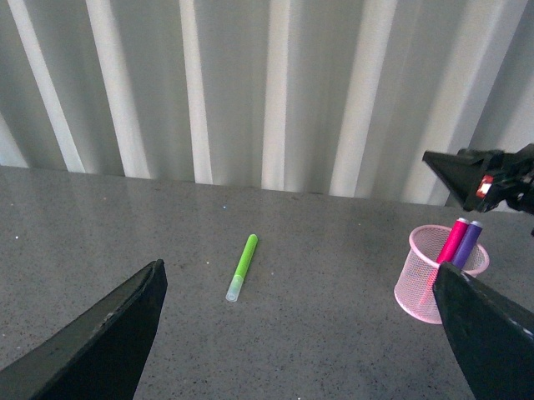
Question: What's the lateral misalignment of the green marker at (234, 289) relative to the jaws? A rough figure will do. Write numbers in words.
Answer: Left: five centimetres.

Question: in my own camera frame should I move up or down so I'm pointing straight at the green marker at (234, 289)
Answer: Down.

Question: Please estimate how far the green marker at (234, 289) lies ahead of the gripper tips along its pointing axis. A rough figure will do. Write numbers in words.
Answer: Twenty-five centimetres.

